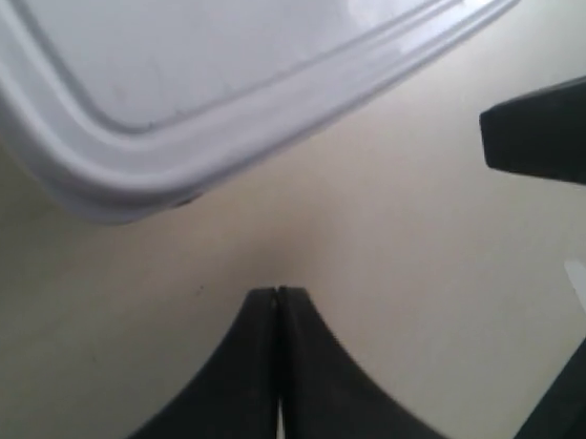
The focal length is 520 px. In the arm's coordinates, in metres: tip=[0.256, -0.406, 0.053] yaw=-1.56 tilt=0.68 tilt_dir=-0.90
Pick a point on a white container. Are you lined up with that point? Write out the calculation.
White container: pixel (134, 80)
Where the gripper would land if lowered straight down: (177, 290)
Error right in the image ≈ -0.034 m
Error up in the image ≈ 0.052 m
Image right, in the arm's axes = (cos(yaw), sin(yaw)) = (cos(-1.56), sin(-1.56)) = (0.011, -1.000)
Image up, in the arm's axes = (-sin(yaw), cos(yaw)) = (1.000, 0.011)
Move = error right * image right + error up * image up = -0.034 * (0.011, -1.000) + 0.052 * (1.000, 0.011) = (0.052, 0.035) m
New position = tip + move = (0.256, -0.406) + (0.052, 0.035) = (0.308, -0.371) m
Distance to move = sqrt(0.052^2 + 0.035^2) = 0.063 m
Lined up (within 0.02 m)? 0.063 >= 0.02, so no
